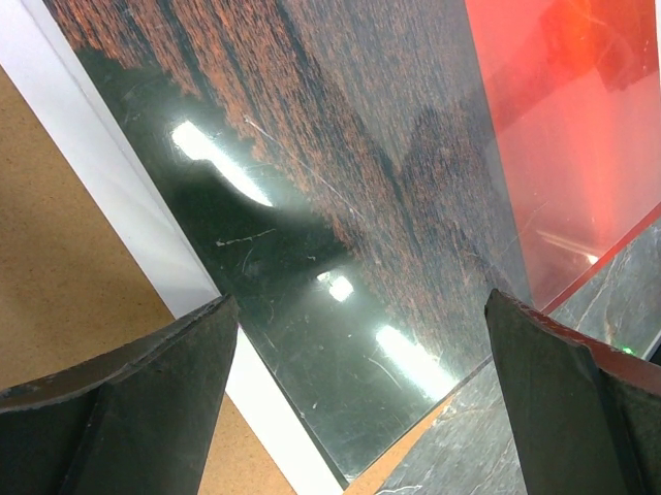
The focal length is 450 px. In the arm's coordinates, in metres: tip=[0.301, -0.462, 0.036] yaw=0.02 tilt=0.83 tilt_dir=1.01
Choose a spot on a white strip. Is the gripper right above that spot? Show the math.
White strip: pixel (26, 43)
Where the gripper would land: (327, 286)
Gap right in the picture ≈ -0.083 m
Gap up in the picture ≈ 0.076 m
Picture right, in the arm's axes = (cos(yaw), sin(yaw)) = (cos(0.02), sin(0.02)) = (1.000, 0.020)
Picture up, in the arm's axes = (-sin(yaw), cos(yaw)) = (-0.020, 1.000)
Move = gap right × picture right + gap up × picture up = -0.083 × (1.000, 0.020) + 0.076 × (-0.020, 1.000) = (-0.085, 0.074) m
Goal = tip + move = (0.301, -0.462) + (-0.085, 0.074) = (0.216, -0.388) m
Length of the move = √((-0.085)² + 0.074²) = 0.113 m
Lined up (within 0.02 m)? 0.113 ≥ 0.02, so no
